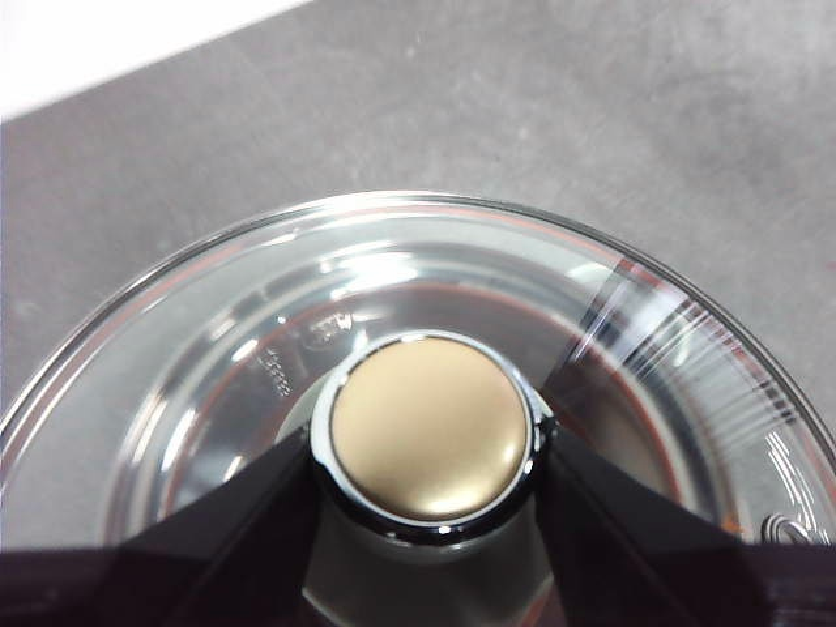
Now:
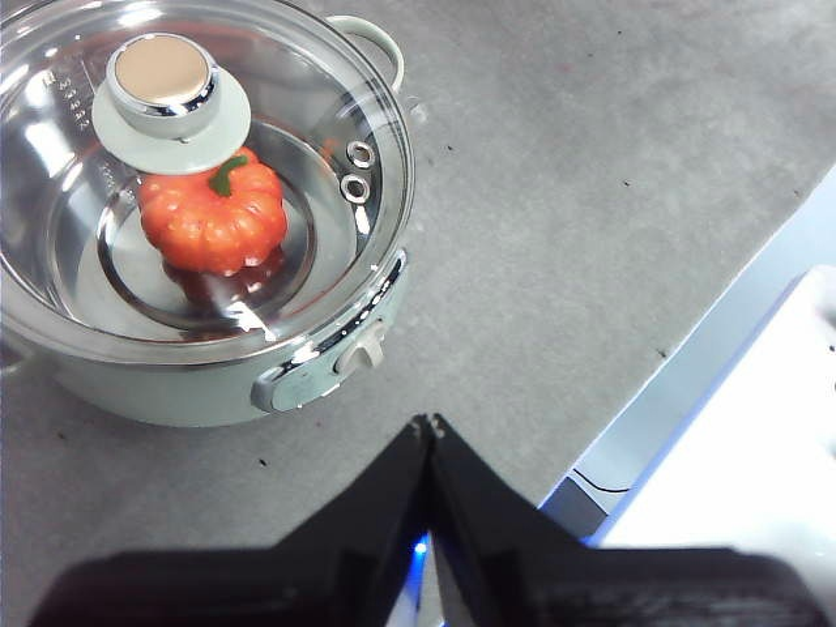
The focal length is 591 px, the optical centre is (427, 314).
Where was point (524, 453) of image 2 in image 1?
out of view
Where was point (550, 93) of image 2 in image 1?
[817, 299]
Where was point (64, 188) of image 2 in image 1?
hidden
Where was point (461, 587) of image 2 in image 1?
on the gripper
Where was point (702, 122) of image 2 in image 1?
out of view
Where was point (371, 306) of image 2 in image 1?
out of view
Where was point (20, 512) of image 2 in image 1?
out of view
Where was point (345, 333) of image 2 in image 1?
out of view
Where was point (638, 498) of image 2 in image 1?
out of view
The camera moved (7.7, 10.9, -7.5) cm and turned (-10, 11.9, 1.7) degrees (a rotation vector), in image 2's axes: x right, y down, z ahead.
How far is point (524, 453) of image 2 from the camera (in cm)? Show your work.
Match in image 1: out of view, so can't triangulate
Depth by eye ~ 43.0 cm
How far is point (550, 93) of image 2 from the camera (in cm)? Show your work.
Match in image 1: (817, 299)
Lens distortion: small
With the camera's turn undone = (817, 299) rotated by (10, -11.9, -1.7) degrees = (664, 192)
Parallax in x = 664 - 550 = 114 px
Pixels from centre = 664 - 427 = 237 px
Depth = (focal length * move right - pixels from centre * move ahead) / parallax = (591 * 7.7 - 237 * (-7.5)) / 114 = (4550.7 - (-1777.5)) / 114 = 6328.2 / 114 = 55.5 cm
